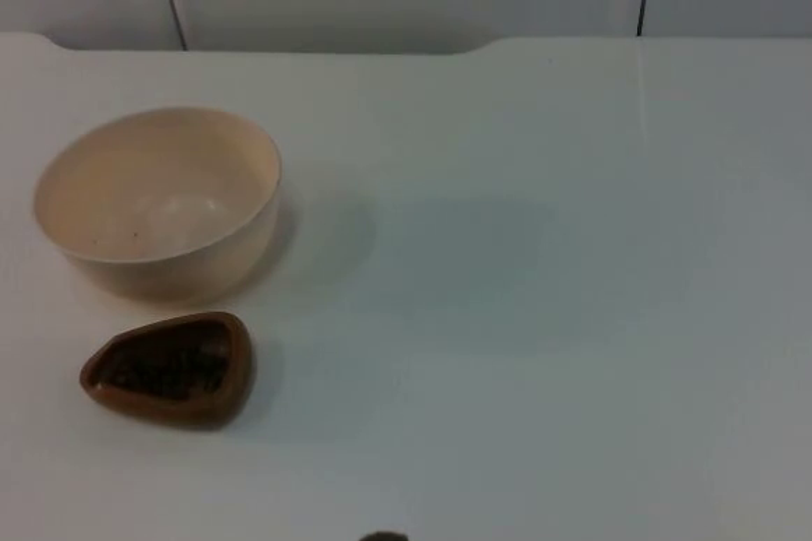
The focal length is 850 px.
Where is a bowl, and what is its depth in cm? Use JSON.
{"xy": [157, 202], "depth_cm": 58.2}
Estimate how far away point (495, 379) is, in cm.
49.4
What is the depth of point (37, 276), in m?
0.566
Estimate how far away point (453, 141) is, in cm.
64.2
